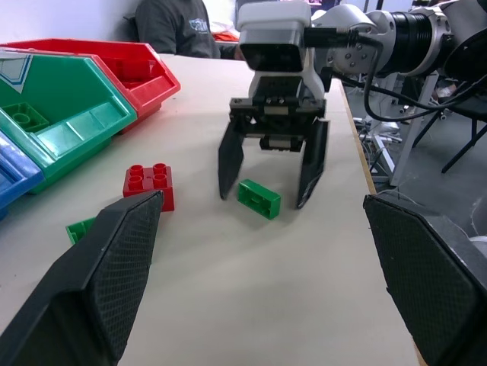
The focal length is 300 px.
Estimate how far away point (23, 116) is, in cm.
28.8
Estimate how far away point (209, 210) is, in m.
0.22
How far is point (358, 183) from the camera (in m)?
0.26
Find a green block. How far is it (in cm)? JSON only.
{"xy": [264, 201], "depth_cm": 21.3}
